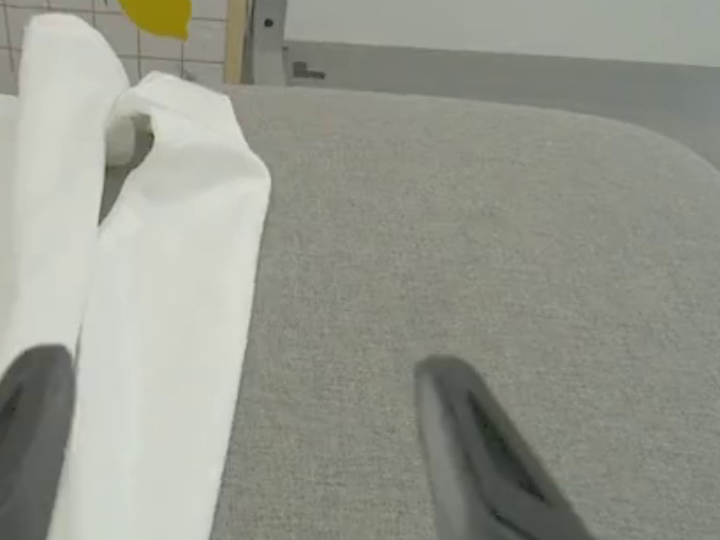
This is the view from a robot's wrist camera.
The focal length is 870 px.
From where the camera sits, does the surface at [106, 229] lie nearer than the surface at [120, 495]?
nope
is the surface at [719, 122] further away than 20 inches from cam
yep
In this photo, does the surface at [217, 495] lie less than 7 inches from the point the shot was taken from?
nope
Distance between the surface at [340, 167] and the surface at [125, 373] please
No need to be exact.
7 inches
need distance the surface at [719, 122] to the surface at [217, 495]
No need to be exact.
48 inches
How far from the camera would you say the surface at [125, 373] is? No need to be exact.
12 inches
Estimate the distance between the camera and the surface at [340, 167]. No need to be exact.
17 inches
Could you estimate how far the surface at [701, 41] is from the camera? No need to be exact.
48 inches
